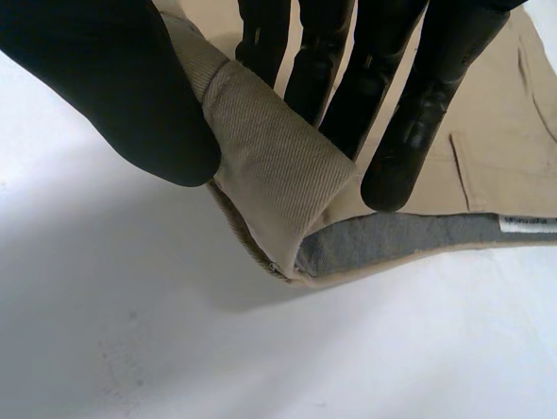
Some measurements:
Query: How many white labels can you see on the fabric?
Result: I can see one white label.
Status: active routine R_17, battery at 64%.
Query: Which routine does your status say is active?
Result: The active routine is R_17.
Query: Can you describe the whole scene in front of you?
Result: My black fingers are over a piece of tan fabric with a grey inner side, and part of it is folded over at a corner. A white label shows at the right edge of the picture. The fabric lies on a plain white surface with a few faint marks.
Query: What's the length of the vector from the spot at (70, 362) to the small white label at (530, 226)?
Result: 0.307 m
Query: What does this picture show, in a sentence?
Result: It shows black robot fingers at a folded corner of a tan cloth item on a white surface.
